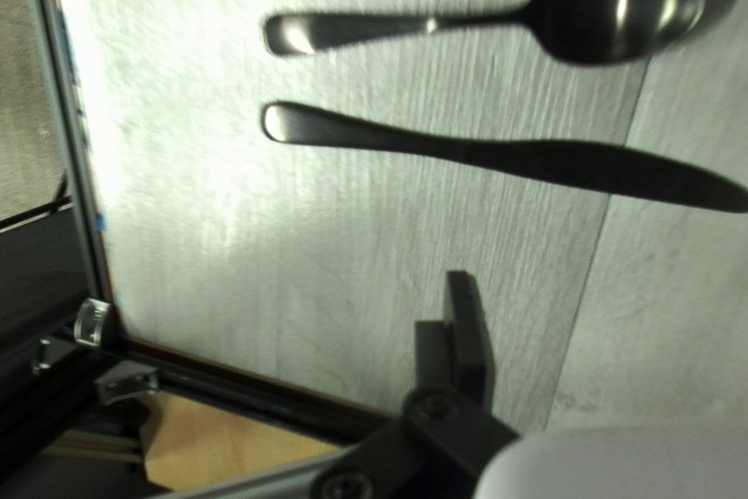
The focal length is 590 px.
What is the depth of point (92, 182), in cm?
38.0
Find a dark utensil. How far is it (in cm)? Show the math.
Position in the image: (586, 165)
Endpoints: (262, 115), (746, 190)
Size in the image = √((746 - 262)² + (190 - 115)²) = 490 px
Real size ≈ 23.7 cm
Depth = focal length · real size / size in the image = 590 · 23.7 / 490 = 28.5 cm
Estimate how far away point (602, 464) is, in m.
0.078
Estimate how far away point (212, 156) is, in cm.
33.8
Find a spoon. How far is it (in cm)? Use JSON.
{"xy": [590, 31], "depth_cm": 22.7}
